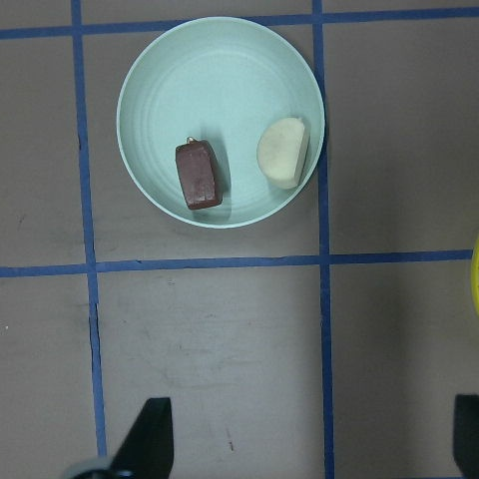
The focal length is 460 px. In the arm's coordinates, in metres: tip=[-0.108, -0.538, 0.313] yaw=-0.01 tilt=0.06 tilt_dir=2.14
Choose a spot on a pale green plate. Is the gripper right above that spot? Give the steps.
Pale green plate: pixel (217, 79)
Spot straight below the gripper: (296, 279)
Offset right in the picture ≈ -0.078 m
Offset up in the picture ≈ 0.203 m
Picture right, in the arm's axes = (cos(yaw), sin(yaw)) = (cos(-0.01), sin(-0.01)) = (1.000, -0.010)
Picture up, in the arm's axes = (-sin(yaw), cos(yaw)) = (0.010, 1.000)
Move = offset right * picture right + offset up * picture up = -0.078 * (1.000, -0.010) + 0.203 * (0.010, 1.000) = (-0.076, 0.204) m
Goal = tip + move = (-0.108, -0.538) + (-0.076, 0.204) = (-0.184, -0.334) m
Distance to move = sqrt((-0.076)^2 + 0.204^2) = 0.218 m
Lined up (within 0.02 m)? 0.218 >= 0.02, so no
